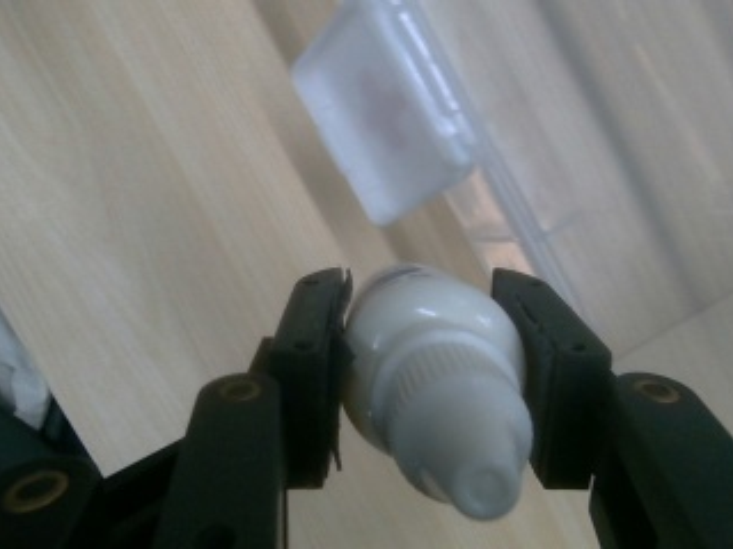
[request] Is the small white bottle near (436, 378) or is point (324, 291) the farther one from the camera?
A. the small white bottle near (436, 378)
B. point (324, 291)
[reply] B.
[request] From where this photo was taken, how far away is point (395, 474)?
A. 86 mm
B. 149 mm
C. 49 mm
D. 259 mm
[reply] D.
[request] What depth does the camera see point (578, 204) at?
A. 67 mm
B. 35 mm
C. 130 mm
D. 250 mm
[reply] D.
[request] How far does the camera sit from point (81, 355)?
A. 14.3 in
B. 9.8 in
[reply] B.
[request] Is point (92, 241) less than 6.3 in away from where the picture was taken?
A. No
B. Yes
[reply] A.
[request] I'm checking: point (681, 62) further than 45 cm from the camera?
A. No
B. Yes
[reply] A.
